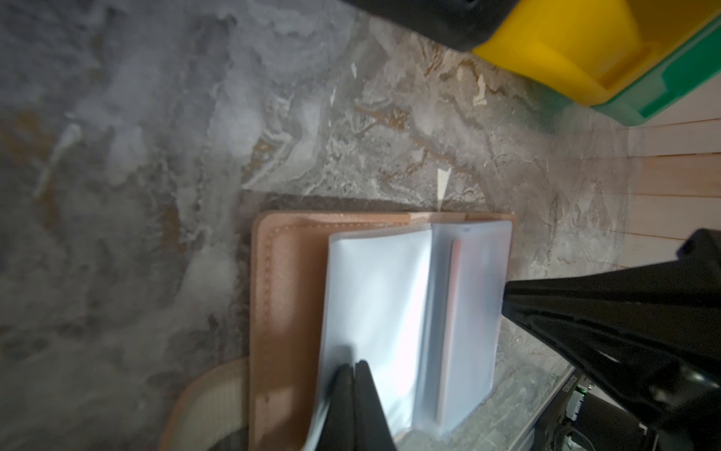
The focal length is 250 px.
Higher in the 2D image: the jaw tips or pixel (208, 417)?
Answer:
The jaw tips.
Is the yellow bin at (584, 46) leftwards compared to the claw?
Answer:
No.
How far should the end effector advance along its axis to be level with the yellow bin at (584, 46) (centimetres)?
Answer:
5 centimetres.
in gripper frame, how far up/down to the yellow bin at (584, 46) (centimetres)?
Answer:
10 centimetres up.
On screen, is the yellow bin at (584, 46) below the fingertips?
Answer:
No.
